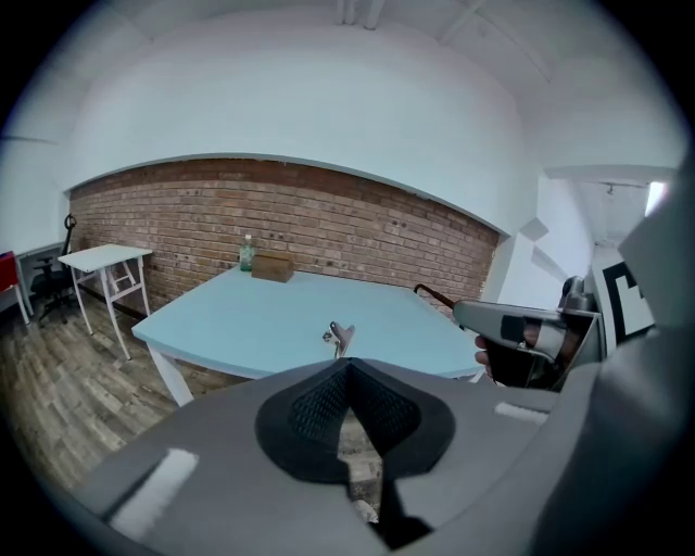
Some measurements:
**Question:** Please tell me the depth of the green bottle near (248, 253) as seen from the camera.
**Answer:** ~80.2 centimeters

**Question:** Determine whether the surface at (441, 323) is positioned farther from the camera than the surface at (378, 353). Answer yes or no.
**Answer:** yes

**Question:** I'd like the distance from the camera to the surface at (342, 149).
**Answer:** ~75.8 centimeters

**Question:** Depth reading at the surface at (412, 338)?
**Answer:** ~55.0 centimeters

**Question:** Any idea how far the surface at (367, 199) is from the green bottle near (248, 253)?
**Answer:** ~78.1 centimeters

